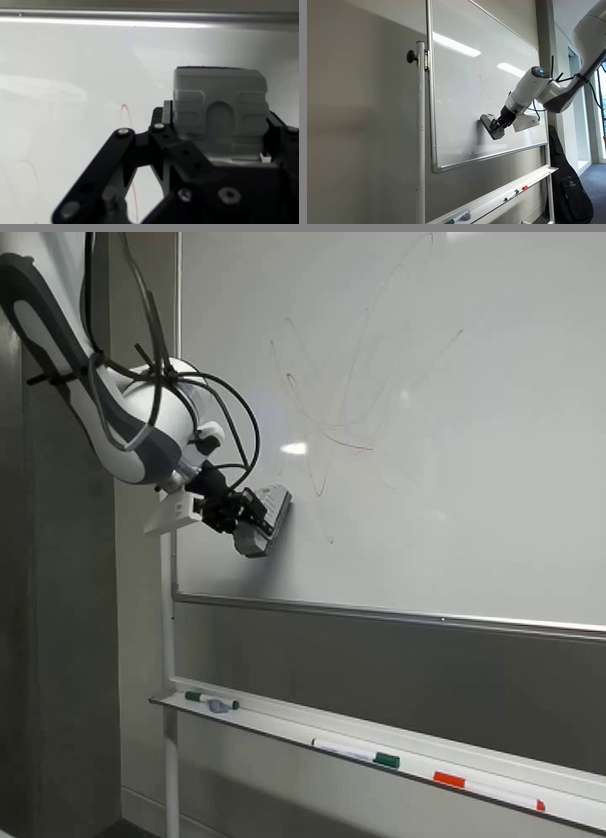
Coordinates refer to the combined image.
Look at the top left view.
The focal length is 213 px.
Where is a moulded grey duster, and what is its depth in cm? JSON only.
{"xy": [219, 93], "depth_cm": 13.8}
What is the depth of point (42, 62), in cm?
28.3
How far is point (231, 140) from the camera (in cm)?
13.8
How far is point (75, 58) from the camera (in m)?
0.270
